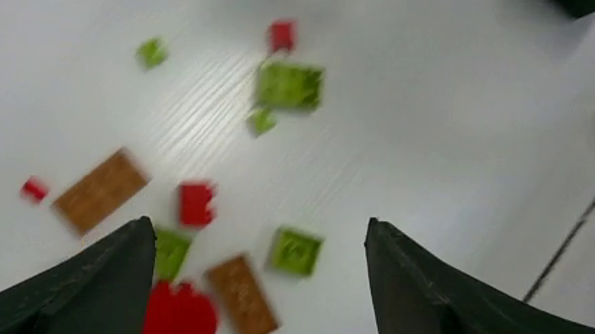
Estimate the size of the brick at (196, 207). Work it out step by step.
Actual size: about 3.3 cm
Opposite edges: (196, 181), (196, 228)
Apparent size = 228 - 181 = 47 px
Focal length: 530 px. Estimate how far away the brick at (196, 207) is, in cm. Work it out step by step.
Distance = focal length * actual size / apparent size = 530 * 3.3 / 47 = 37.2 cm
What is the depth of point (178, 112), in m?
0.400
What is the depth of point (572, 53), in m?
0.479
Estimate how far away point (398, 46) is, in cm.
44.2
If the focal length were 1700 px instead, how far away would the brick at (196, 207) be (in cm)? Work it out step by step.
Distance = focal length * actual size / apparent size = 1700 * 3.3 / 47 = 119.4 cm
